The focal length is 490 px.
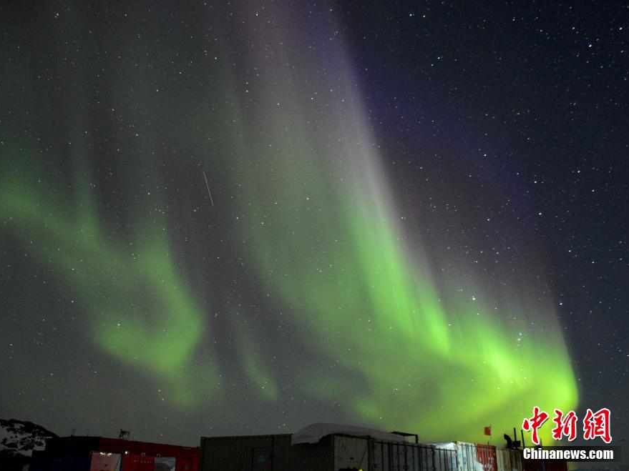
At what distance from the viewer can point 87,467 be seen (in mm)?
33360

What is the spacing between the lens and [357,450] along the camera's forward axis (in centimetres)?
2158

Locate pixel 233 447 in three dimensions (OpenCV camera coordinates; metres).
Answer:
(-3.87, 10.21, 23.54)

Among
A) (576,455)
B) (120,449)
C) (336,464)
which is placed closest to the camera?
(336,464)

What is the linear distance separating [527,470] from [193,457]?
97.0 feet

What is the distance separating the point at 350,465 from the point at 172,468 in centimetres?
5235

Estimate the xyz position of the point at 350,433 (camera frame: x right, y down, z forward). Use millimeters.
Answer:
(1597, 8758, 21609)

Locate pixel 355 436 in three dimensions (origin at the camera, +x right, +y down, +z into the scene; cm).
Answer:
(178, 887, 2158)

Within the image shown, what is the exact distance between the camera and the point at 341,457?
20.5 meters

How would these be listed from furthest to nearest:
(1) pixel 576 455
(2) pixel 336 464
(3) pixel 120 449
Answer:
(3) pixel 120 449, (1) pixel 576 455, (2) pixel 336 464

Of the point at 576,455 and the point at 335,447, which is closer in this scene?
the point at 335,447

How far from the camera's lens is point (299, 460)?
21.2 m

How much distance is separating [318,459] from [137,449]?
30.3m

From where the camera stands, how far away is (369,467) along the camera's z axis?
21.8m

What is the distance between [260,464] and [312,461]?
2.96 m

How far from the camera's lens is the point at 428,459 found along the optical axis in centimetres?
2569

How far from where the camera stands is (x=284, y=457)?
71.3ft

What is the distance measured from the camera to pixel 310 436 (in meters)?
21.2

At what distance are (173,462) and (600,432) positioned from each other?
54103mm

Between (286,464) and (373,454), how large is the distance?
13.0 ft

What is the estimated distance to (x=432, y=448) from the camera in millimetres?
26254

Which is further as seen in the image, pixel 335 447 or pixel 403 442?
pixel 403 442

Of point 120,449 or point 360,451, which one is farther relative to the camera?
point 120,449
